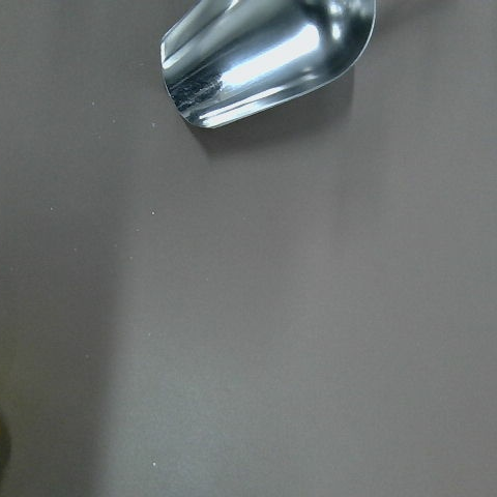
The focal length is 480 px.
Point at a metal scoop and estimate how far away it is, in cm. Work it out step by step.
Position in the image: (239, 57)
Edge pixels: (162, 63), (352, 63)
Apparent span = 352 − 162 = 190 px
Physical span ≈ 12.7 cm
Distance from the camera = focal length × physical span / apparent span = 480 × 12.7 / 190 = 32.1 cm
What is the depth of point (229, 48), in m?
0.32
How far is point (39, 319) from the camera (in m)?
0.34
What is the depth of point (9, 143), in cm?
33.2
